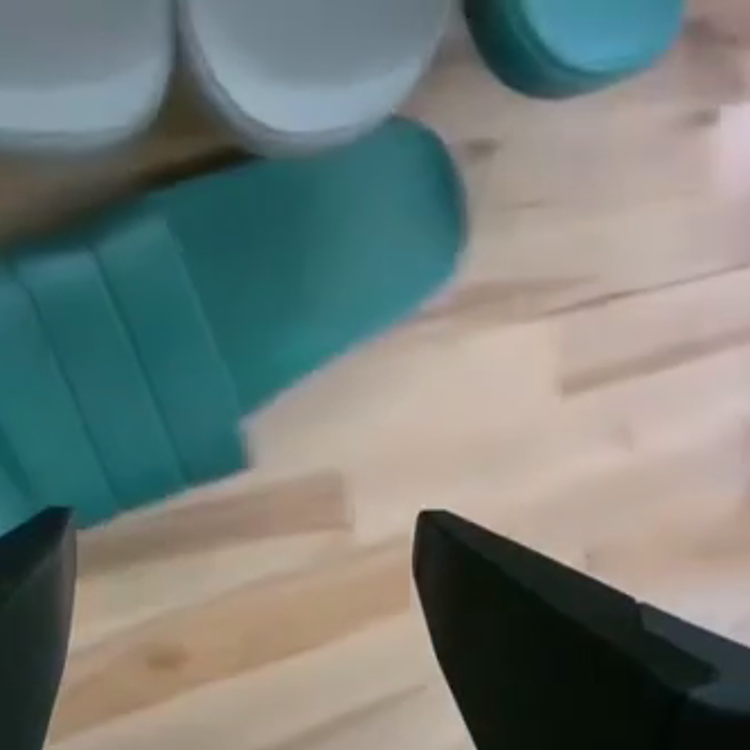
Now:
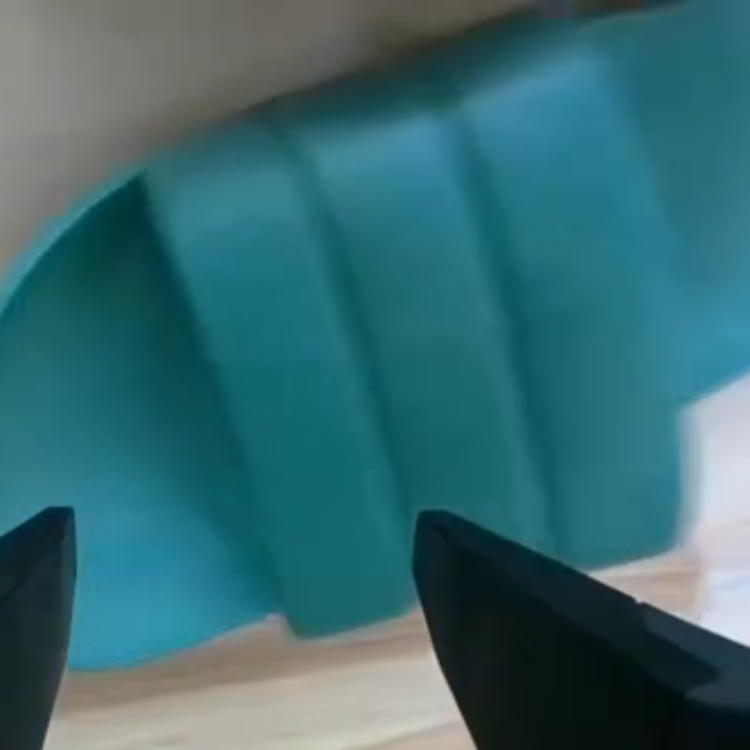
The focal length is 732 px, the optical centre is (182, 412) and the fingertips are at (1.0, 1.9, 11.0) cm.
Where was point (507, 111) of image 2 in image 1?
[123, 253]
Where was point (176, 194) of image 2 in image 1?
out of view
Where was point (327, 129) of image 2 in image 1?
[33, 261]
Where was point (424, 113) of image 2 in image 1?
[81, 252]
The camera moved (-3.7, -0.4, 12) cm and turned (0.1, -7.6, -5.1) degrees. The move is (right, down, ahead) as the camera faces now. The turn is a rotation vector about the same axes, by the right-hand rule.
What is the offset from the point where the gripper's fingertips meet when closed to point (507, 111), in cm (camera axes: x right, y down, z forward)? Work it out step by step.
Match in image 1: (123, 253)
Lens distortion: small
With the camera's turn undone = (123, 253) rotated by (-0.1, 7.6, 5.1) degrees = (234, 254)
Shift in x = 234 - 507 = -273 px
Pixels from centre = 234 - 182 = 52 px
Depth = (focal length × move right - pixels from centre × move ahead) / shift = (732 × (-3.7) - 52 × 12) / (-273) = (-2708.4 - 624) / (-273) = -3332.4 / (-273) = 12.2 cm
Right of the camera = (x - centre x) × depth / focal length = (507 - 182) × 12.2 / 732 = 5.4 cm
Down from the camera = (y - centre y) × depth / focal length = (111 - 412) × 12.2 / 732 = -5.0 cm
Offset = (right, down, depth) - fingertips = (5.4, -5.0, 12.2) - (1.0, 1.9, 11.0) = (4.4, -6.9, 1.2) cm
Between the fingers? no
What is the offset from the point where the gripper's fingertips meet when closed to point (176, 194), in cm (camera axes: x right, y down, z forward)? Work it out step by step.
Match in image 1: out of view, so can't triangulate
Depth by eye ≈ 13.4 cm
Right of the camera = (x - centre x) × depth / focal length = (176 - 182) × 13.4 / 732 = -0.1 cm
Down from the camera = (y - centre y) × depth / focal length = (194 - 412) × 13.4 / 732 = -4.0 cm
Offset = (right, down, depth) - fingertips = (-0.1, -4.0, 13.4) - (1.0, 1.9, 11.0) = (-1.1, -5.9, 2.4) cm
Between the fingers? no
